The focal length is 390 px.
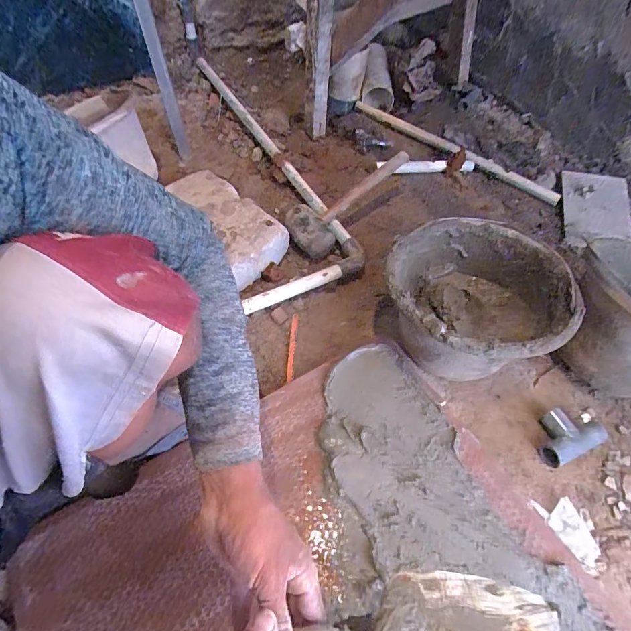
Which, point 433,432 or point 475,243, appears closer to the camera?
point 433,432

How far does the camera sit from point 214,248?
362 mm

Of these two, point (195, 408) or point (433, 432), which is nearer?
point (195, 408)

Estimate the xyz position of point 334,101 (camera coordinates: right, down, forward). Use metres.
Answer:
(0.053, -0.597, 1.094)

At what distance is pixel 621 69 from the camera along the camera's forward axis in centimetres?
83.7

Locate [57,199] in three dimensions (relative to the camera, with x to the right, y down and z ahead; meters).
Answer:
(-0.151, -0.068, 0.229)

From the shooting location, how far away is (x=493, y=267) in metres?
0.64

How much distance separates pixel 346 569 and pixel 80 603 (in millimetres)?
314

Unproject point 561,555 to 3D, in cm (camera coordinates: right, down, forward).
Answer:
(30.3, 29.6, 48.2)

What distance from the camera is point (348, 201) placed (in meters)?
0.78

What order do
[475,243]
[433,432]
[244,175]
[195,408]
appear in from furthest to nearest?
[244,175] → [475,243] → [433,432] → [195,408]

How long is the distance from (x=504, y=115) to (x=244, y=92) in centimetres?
78.3

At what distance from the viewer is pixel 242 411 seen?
33.9cm

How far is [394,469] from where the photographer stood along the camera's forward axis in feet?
1.76

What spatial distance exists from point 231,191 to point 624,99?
2.938 ft

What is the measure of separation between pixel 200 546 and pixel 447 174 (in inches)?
36.58

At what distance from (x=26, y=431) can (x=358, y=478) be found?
40.3cm

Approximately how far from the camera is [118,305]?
21.2 centimetres

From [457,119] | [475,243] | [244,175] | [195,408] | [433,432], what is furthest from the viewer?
[457,119]

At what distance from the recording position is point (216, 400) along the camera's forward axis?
334mm

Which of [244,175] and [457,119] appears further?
[457,119]

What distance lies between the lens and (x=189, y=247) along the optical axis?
13.27 inches

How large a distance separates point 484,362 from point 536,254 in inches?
8.08
